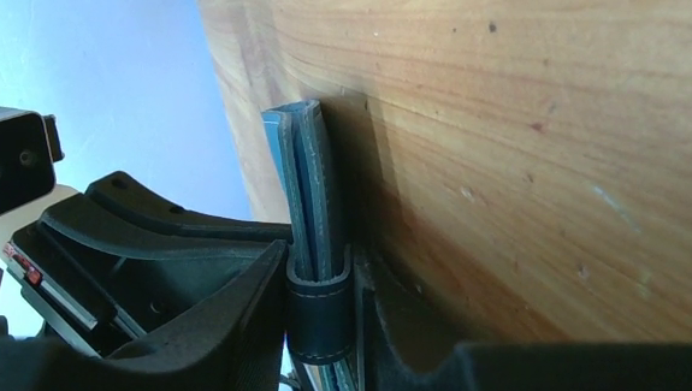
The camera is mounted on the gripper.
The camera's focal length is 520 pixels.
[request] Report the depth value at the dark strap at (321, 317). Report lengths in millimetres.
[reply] 129 millimetres
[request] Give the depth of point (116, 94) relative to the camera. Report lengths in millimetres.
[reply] 621 millimetres
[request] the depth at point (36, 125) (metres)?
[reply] 0.241 metres
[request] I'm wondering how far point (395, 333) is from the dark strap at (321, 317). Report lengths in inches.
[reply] 2.0 inches
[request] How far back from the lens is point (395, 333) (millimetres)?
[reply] 81 millimetres
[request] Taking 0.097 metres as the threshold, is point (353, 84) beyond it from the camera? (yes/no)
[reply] yes
